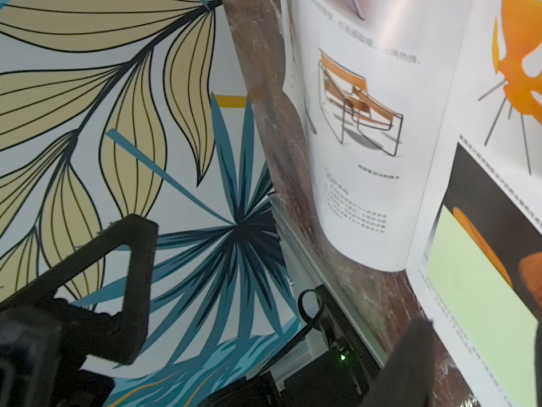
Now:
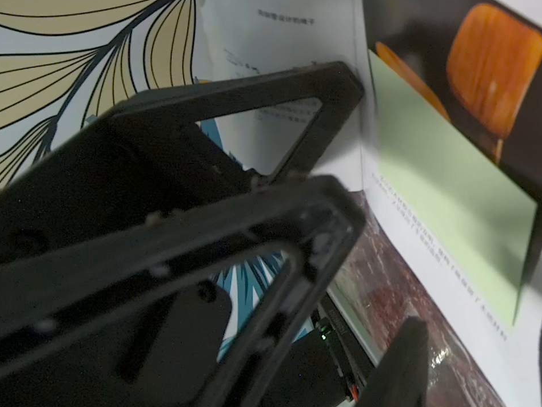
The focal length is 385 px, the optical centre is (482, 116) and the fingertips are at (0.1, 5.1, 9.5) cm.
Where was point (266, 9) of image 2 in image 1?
[365, 166]
